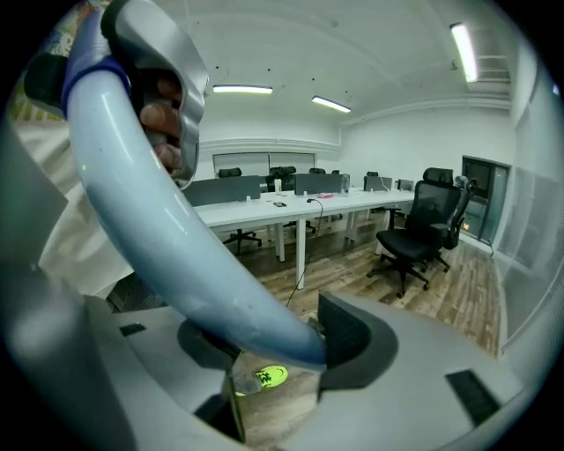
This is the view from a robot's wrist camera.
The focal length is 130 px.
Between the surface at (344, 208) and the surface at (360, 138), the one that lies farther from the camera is the surface at (360, 138).
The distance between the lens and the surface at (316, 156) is 4.78 m.
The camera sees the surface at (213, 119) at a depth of 3.02 m.
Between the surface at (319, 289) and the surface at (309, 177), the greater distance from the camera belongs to the surface at (309, 177).
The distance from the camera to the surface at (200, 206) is 1.23 m.
